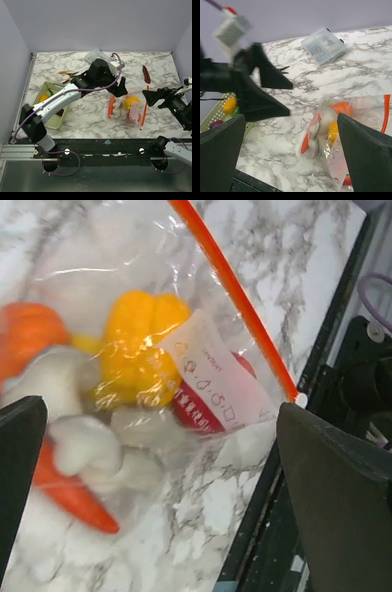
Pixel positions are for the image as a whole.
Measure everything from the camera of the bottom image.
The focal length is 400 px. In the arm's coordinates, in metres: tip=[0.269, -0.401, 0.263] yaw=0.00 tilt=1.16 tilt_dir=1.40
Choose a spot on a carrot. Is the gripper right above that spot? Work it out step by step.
Carrot: at (75, 495)
Where the gripper would land: (92, 438)
Error right in the picture ≈ -0.002 m
Error up in the picture ≈ -0.043 m
Picture right, in the arm's axes = (cos(yaw), sin(yaw)) = (cos(0.00), sin(0.00)) = (1.000, 0.000)
Picture up, in the arm's axes = (-sin(yaw), cos(yaw)) = (0.000, 1.000)
Move = error right * picture right + error up * picture up = -0.002 * (1.000, 0.000) + (-0.043) * (0.000, 1.000) = (-0.002, -0.043) m
New position = tip + move = (0.269, -0.401) + (-0.002, -0.043) = (0.267, -0.444) m
Distance to move = sqrt((-0.002)^2 + (-0.043)^2) = 0.043 m
Lined up (within 0.02 m)? 0.043 >= 0.02, so no
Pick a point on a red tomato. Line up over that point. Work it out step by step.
Red tomato: at (197, 410)
Where the gripper would land: (92, 438)
Error right in the picture ≈ 0.079 m
Error up in the picture ≈ 0.022 m
Picture right, in the arm's axes = (cos(yaw), sin(yaw)) = (cos(0.00), sin(0.00)) = (1.000, 0.000)
Picture up, in the arm's axes = (-sin(yaw), cos(yaw)) = (0.000, 1.000)
Move = error right * picture right + error up * picture up = 0.079 * (1.000, 0.000) + 0.022 * (0.000, 1.000) = (0.079, 0.022) m
New position = tip + move = (0.269, -0.401) + (0.079, 0.022) = (0.348, -0.379) m
Distance to move = sqrt(0.079^2 + 0.022^2) = 0.082 m
Lined up before moving (within 0.02 m)? 0.082 >= 0.02, so no
